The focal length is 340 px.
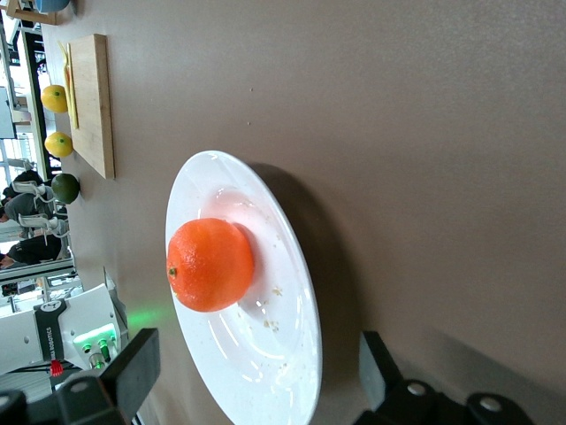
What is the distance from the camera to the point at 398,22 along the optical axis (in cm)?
15.9

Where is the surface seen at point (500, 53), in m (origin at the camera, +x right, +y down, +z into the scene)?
(0.082, -0.061, 0.129)

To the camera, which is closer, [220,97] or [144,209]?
[220,97]

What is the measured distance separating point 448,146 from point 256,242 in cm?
15.6

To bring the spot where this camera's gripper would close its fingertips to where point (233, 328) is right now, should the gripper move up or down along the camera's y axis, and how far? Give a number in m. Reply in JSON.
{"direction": "down", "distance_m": 0.044}

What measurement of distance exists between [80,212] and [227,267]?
3.159 feet

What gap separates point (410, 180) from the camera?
16.6 cm

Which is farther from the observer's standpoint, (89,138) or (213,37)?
(89,138)

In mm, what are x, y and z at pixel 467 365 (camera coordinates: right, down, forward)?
(84, 70, 156)

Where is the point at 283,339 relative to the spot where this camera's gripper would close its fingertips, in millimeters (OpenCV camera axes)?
(10, 33, 88)

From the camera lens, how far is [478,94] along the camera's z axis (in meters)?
0.137

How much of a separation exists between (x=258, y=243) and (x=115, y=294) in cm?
64.5

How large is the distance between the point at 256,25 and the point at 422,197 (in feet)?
0.565

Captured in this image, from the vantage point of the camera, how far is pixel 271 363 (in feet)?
0.877

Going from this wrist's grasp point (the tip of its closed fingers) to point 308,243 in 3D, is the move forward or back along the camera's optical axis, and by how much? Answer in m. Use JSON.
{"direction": "forward", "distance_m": 0.068}

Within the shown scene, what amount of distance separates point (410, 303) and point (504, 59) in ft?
0.381

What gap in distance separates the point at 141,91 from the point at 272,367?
0.382m

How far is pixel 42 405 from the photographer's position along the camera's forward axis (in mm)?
103

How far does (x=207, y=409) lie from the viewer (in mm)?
425

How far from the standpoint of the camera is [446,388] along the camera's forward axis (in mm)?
166

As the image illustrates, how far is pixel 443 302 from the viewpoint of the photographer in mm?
161

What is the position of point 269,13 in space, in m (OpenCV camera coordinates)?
(-0.011, -0.135, 0.229)

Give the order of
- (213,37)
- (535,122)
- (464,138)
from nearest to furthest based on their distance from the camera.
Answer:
(535,122), (464,138), (213,37)

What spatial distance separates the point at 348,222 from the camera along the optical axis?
20.1 cm

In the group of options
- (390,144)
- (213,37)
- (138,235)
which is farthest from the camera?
(138,235)

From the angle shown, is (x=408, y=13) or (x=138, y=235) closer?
(x=408, y=13)

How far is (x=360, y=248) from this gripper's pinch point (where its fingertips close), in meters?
0.075
